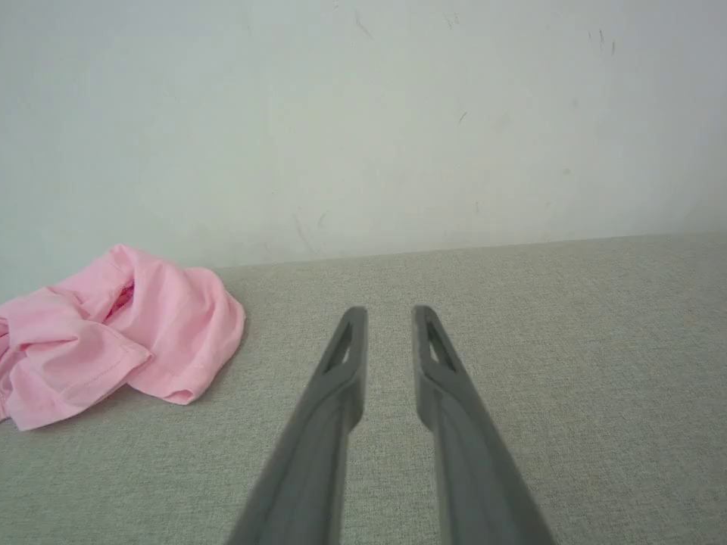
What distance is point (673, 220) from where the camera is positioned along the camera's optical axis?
0.540m

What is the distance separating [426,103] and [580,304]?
0.302 metres

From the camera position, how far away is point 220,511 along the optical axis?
0.706 ft

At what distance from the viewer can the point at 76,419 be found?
0.287 m

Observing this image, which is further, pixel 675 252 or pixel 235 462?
pixel 675 252

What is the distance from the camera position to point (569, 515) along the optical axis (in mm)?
184

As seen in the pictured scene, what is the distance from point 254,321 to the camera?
1.160ft

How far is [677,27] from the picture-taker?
0.385 meters

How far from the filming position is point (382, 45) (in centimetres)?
42.0

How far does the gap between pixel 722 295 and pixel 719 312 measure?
0.032 metres

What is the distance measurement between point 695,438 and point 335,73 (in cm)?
47.3

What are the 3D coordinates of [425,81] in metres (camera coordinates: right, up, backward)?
(0.073, 0.231, -0.440)

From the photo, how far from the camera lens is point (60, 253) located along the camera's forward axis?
0.614 meters

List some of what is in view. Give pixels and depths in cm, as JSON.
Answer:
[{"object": "garment", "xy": [72, 341], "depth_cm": 28.4}]

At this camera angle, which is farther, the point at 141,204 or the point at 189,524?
the point at 141,204

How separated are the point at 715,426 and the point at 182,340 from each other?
37.3 centimetres

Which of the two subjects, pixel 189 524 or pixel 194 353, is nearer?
pixel 189 524

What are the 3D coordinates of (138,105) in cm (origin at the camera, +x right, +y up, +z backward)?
(-27.6, 20.5, -47.4)
